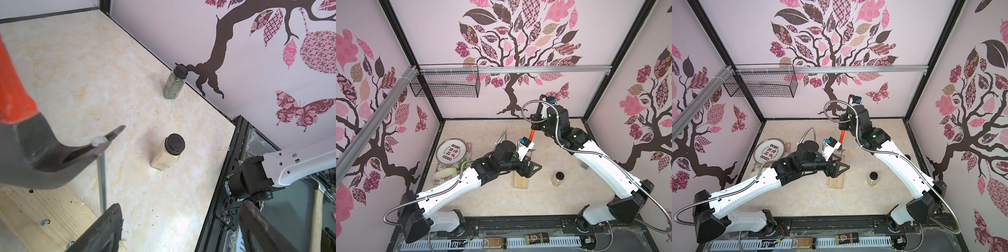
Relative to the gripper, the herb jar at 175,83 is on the left.
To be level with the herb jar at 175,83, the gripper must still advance 16.4 in.
